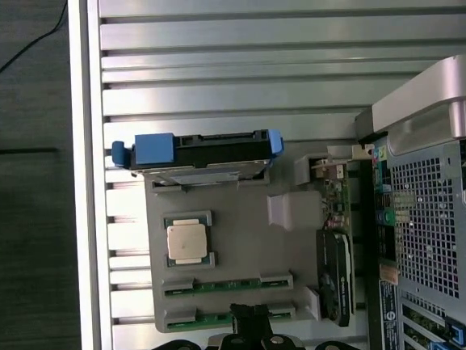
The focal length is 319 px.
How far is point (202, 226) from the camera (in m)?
0.355
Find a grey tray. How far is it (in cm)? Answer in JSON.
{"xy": [243, 234], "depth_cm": 36.9}
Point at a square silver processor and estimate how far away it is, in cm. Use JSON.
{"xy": [189, 241], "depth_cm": 35.4}
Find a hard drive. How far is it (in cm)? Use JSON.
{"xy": [200, 154], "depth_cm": 22.3}
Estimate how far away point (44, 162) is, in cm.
121.4
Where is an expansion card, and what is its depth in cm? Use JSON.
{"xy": [336, 275], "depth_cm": 30.2}
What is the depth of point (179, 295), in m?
0.343
